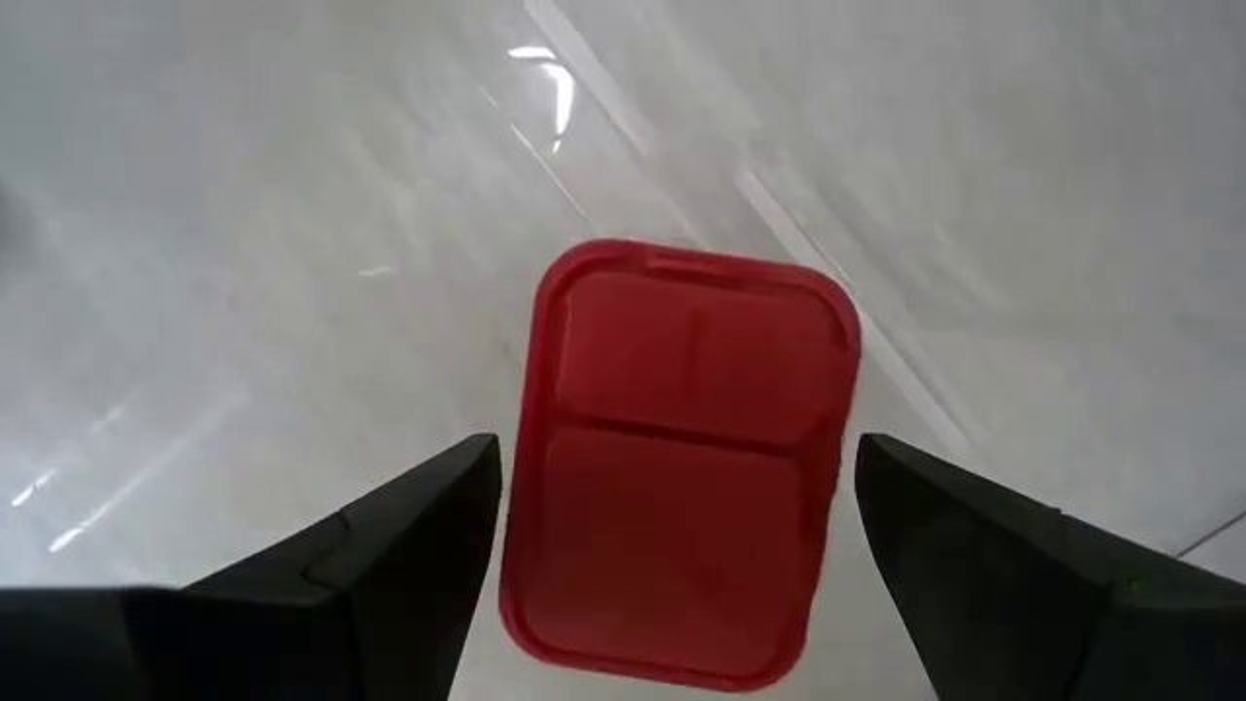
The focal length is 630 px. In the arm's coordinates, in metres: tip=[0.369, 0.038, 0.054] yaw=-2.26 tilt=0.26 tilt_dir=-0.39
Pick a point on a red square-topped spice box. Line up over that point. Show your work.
Red square-topped spice box: at (678, 458)
Going straight down, the gripper lands at: (685, 466)
Offset right in the picture ≈ -0.001 m
Offset up in the picture ≈ 0.006 m
Picture right, in the arm's axes = (cos(yaw), sin(yaw)) = (cos(-2.26), sin(-2.26)) = (-0.636, -0.772)
Picture up, in the arm's axes = (-sin(yaw), cos(yaw)) = (0.772, -0.636)
Move = offset right × picture right + offset up × picture up = -0.001 × (-0.636, -0.772) + 0.006 × (0.772, -0.636) = (0.005, -0.003) m
Goal = tip + move = (0.369, 0.038) + (0.005, -0.003) = (0.374, 0.035) m
Length of the move = √(0.005² + (-0.003)²) = 0.006 m
Lined up before moving (within 0.02 m)? 0.006 < 0.02, so yes
